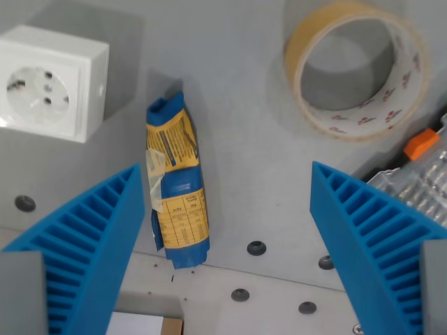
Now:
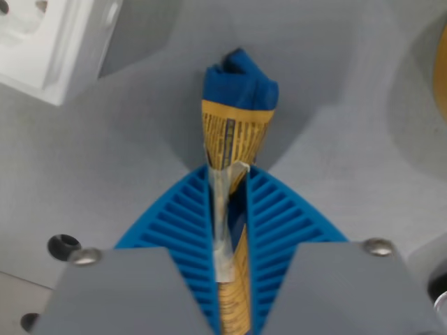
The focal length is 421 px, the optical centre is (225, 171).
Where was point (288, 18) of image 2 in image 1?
[196, 68]
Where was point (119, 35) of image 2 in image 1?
[109, 96]
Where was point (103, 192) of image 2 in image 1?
hidden
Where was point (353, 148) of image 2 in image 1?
[256, 130]
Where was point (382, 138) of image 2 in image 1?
[271, 121]
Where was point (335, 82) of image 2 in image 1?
[233, 96]
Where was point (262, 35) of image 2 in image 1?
[184, 80]
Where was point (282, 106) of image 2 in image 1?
[207, 114]
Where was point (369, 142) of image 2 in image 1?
[264, 125]
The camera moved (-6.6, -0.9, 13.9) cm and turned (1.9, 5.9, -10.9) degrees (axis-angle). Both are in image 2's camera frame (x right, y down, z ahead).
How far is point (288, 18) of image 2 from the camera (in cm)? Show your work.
Match in image 1: (196, 68)
Lens distortion: small
Without the rotation = (196, 68) rotated by (-1.9, -5.9, 10.9) degrees = (171, 74)
Disparity in x = 171 - 288 = -117 px
Pixels from centre = 171 - 225 = -54 px
Depth = (focal length × move right - pixels from centre × move ahead) / disparity = (421 × (-6.6) - (-54) × 13.9) / (-117) = (-2778.6 - (-750.6)) / (-117) = -2028 / (-117) = 17.3 cm
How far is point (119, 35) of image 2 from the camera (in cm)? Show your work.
Match in image 1: (109, 96)
Lens distortion: small
Without the rotation = (109, 96) rotated by (-1.9, -5.9, 10.9) degrees = (78, 83)
Disparity in y = 83 - 35 = 48 px
Pixels from centre = 83 - 171 = -88 px
Depth = (focal length × move down - pixels from centre × move ahead) / disparity = (421 × (-0.9) - (-88) × 13.9) / 48 = (-378.9 - (-1223.2)) / 48 = 844.3 / 48 = 17.6 cm
